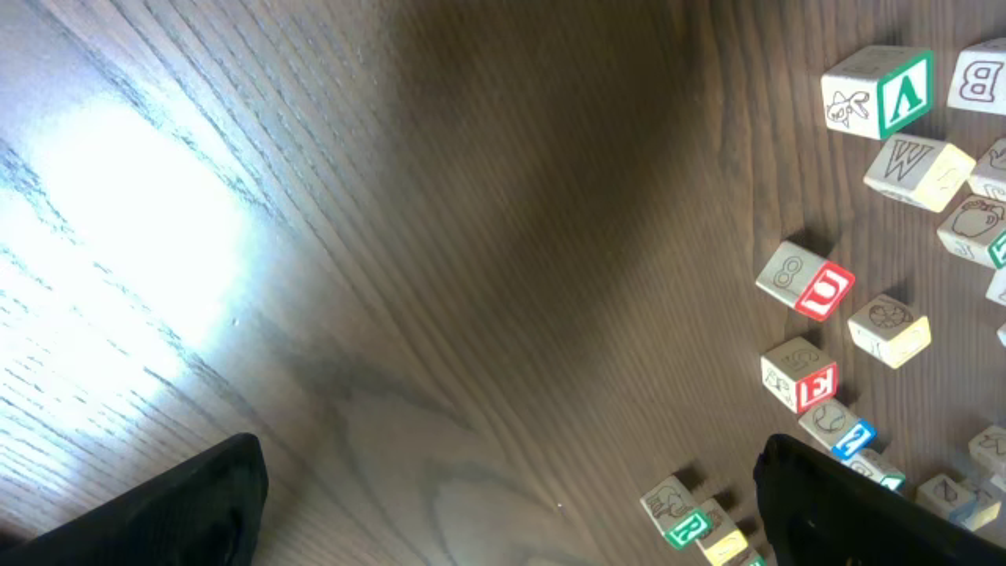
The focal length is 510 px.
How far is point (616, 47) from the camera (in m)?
0.212
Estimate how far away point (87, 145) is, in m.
0.175
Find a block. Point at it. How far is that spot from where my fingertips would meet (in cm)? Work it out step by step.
Where the fingertips would meet: pixel (501, 464), depth ≈ 9.5 cm
Block: pixel (877, 91), depth ≈ 22.6 cm
Ahead = object depth - fingertip depth = 22.6 - 9.5 = 13.1 cm
Right of the fingertips ≈ 16.7 cm
Down from the fingertips ≈ -12.0 cm
Distance = √(ahead² + right² + down²) = √(13.1² + 16.7² + (-12.0)²) = 24.4 cm
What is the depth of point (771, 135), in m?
0.256
